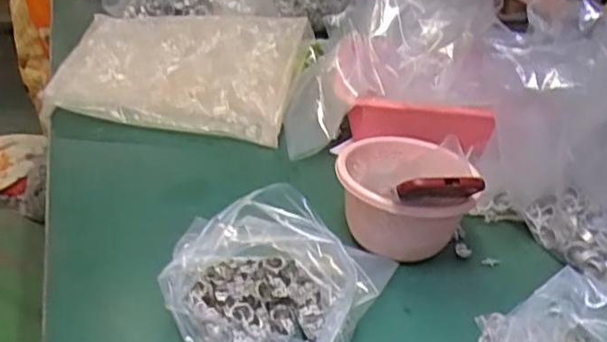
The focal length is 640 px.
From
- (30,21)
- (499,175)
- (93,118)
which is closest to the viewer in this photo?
(499,175)

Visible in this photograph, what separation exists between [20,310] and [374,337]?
1.144 meters

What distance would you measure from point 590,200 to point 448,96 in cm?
21.8

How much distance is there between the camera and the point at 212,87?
0.899 meters

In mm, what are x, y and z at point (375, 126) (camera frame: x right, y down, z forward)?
(91, -57, 815)

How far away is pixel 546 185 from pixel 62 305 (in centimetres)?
52.7

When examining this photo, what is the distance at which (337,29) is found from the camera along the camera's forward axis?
3.436 ft

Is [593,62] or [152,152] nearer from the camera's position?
[593,62]

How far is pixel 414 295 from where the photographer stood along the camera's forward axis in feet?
2.054

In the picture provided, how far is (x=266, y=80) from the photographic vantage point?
88.1 cm

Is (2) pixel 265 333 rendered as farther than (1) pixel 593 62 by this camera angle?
No

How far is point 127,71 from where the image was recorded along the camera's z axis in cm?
91.0

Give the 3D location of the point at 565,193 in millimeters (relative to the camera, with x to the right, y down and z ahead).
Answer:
(295, 25, 726)

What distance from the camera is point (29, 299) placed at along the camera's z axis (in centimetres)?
147.6

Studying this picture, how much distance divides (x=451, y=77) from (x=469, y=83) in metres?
0.033

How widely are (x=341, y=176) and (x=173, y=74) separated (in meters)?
0.362

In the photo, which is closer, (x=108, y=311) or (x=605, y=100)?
(x=108, y=311)

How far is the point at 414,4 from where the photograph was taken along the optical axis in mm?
873

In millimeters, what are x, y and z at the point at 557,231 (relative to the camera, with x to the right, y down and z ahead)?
(279, 66, 709)

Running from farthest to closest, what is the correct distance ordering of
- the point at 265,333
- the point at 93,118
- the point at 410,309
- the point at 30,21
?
1. the point at 30,21
2. the point at 93,118
3. the point at 410,309
4. the point at 265,333

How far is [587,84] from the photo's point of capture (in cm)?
66.5

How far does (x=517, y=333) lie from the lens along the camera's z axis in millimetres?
445

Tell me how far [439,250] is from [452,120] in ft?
0.636
